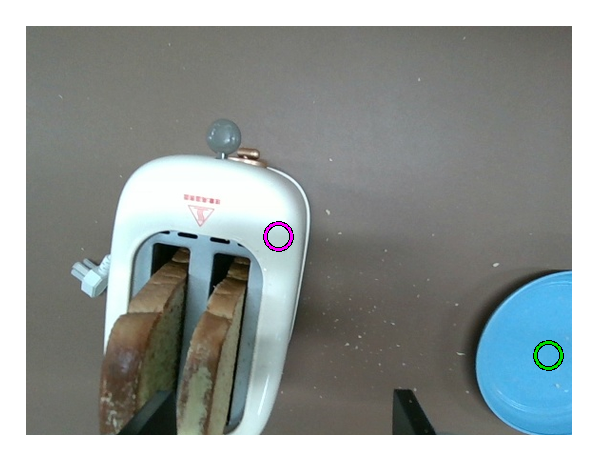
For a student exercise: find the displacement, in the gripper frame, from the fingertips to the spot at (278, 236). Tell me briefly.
The move is 0.4 inches left, 2.7 inches up and 3.3 inches forward.
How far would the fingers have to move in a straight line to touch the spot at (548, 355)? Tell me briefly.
The spot at (548, 355) is 15.3 inches away.
